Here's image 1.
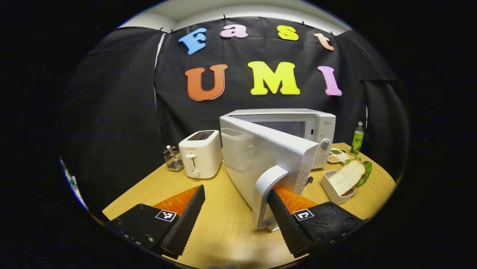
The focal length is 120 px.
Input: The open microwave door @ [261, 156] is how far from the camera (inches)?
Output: 6.9 inches
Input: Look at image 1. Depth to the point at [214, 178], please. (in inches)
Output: 16.5 inches
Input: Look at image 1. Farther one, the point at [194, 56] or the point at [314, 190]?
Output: the point at [194, 56]
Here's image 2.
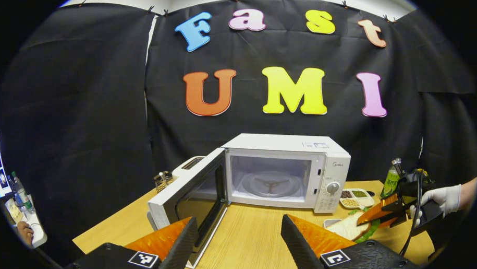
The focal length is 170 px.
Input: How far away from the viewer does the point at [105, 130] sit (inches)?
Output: 28.0 inches
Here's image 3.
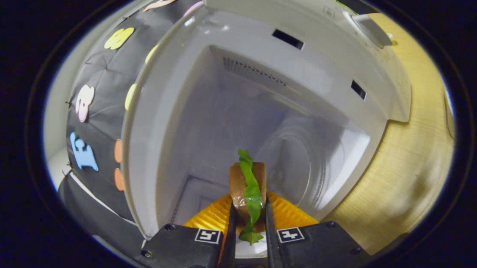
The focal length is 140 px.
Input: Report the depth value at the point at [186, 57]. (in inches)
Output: 2.7 inches
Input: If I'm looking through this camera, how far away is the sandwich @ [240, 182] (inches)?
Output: 4.5 inches
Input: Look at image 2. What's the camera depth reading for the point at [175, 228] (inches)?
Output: 4.3 inches
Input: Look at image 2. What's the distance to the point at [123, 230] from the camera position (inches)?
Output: 14.0 inches
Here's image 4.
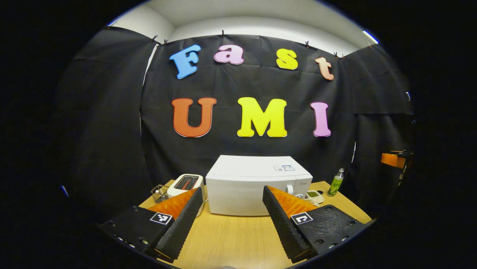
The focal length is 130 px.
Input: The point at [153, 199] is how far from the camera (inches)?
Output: 18.1 inches
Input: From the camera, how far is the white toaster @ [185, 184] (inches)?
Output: 18.1 inches
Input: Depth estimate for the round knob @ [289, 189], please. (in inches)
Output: 15.0 inches
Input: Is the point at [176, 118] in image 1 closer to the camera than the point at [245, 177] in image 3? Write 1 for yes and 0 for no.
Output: 0
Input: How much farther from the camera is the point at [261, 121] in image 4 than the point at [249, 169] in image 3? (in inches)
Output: 28.2 inches
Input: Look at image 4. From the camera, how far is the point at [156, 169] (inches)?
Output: 30.2 inches
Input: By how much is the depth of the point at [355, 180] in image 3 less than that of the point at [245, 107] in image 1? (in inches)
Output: 26.5 inches
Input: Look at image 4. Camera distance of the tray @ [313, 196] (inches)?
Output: 21.3 inches
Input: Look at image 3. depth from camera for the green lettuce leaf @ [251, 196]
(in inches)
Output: 4.1 inches
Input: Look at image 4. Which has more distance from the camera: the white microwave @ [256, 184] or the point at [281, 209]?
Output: the white microwave @ [256, 184]
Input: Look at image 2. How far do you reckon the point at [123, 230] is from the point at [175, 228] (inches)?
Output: 18.9 inches
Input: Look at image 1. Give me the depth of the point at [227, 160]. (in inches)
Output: 14.9 inches
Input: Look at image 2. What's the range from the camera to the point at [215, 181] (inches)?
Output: 18.7 inches
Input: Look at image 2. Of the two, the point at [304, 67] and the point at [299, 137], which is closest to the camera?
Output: the point at [299, 137]
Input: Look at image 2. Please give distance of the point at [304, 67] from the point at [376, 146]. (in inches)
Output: 26.3 inches
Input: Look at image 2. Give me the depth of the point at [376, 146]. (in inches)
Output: 28.7 inches
